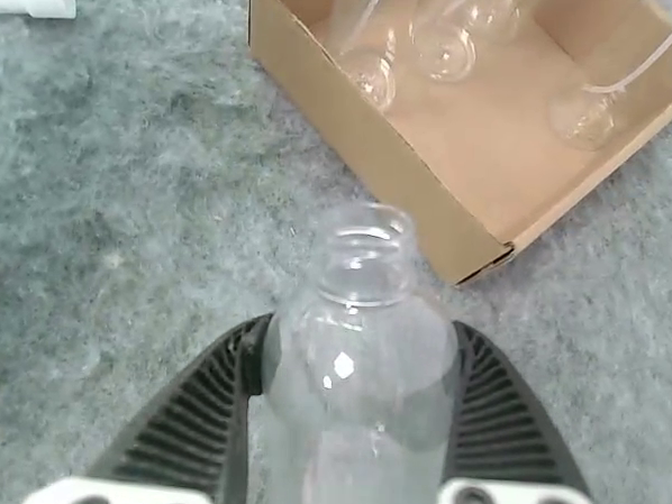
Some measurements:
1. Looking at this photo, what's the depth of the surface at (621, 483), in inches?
8.4 inches
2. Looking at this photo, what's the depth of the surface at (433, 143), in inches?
9.9 inches
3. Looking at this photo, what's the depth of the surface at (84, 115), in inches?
8.8 inches
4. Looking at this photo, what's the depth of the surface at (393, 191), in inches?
8.5 inches
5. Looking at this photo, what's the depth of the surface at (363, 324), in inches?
4.7 inches
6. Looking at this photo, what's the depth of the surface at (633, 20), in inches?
9.7 inches
